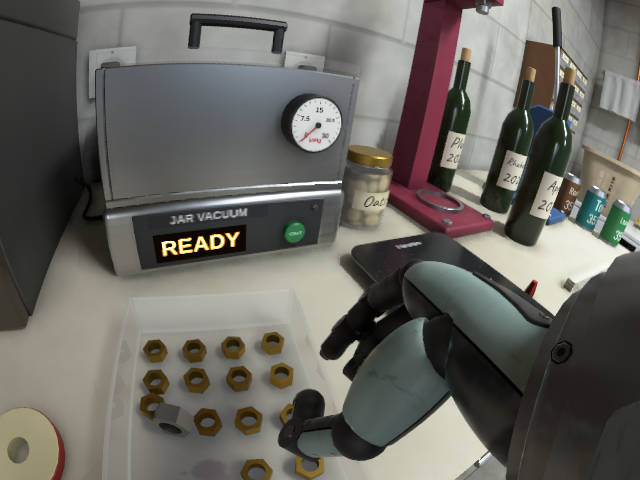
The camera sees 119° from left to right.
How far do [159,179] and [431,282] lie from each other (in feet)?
0.806

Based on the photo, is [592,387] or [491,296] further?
[491,296]

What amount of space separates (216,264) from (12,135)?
254 mm

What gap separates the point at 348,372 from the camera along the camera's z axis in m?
0.122

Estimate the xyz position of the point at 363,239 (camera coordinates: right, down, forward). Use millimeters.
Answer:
(58, -1, 408)

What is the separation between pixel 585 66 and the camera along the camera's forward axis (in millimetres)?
1079

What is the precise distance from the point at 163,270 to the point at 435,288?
0.932ft

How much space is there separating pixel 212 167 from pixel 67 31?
340 mm

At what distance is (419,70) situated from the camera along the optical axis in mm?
472

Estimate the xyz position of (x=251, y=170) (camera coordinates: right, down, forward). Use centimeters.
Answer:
(-6.6, -6.7, 28.6)

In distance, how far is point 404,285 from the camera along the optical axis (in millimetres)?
106

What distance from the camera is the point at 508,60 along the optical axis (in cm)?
79.2

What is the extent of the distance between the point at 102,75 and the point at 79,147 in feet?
1.052

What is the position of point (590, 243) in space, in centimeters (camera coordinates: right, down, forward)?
(67.3, 0.9, 56.1)

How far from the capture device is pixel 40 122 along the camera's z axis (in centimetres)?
22.9

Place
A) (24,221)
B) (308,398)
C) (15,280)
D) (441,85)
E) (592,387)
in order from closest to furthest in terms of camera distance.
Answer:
1. (592,387)
2. (308,398)
3. (15,280)
4. (24,221)
5. (441,85)

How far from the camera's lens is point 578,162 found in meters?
1.467

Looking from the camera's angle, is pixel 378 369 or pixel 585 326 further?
pixel 378 369

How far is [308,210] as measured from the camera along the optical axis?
0.333 metres

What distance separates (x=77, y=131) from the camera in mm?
378

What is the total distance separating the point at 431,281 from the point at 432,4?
0.552 metres

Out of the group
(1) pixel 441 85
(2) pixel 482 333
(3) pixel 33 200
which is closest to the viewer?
(2) pixel 482 333

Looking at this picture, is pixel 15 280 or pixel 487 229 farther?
pixel 487 229
